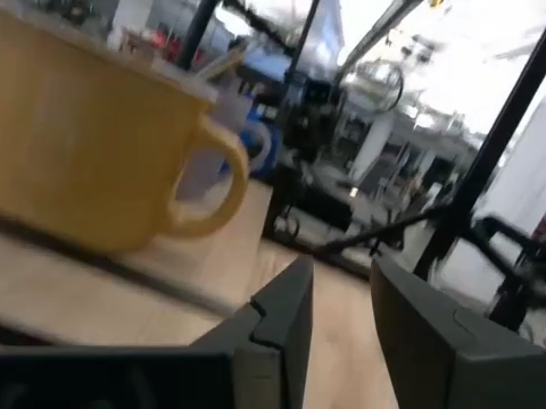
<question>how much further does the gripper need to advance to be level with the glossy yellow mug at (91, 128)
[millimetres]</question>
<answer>68</answer>
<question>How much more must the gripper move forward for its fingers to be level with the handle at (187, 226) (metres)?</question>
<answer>0.095</answer>
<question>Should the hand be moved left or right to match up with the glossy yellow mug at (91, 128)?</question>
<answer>left</answer>
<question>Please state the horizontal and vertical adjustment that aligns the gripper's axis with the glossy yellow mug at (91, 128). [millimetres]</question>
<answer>108 left; 33 up</answer>
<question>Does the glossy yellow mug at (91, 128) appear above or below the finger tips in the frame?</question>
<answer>above</answer>
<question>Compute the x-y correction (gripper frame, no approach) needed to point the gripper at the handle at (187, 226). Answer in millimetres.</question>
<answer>80 left; 25 down</answer>
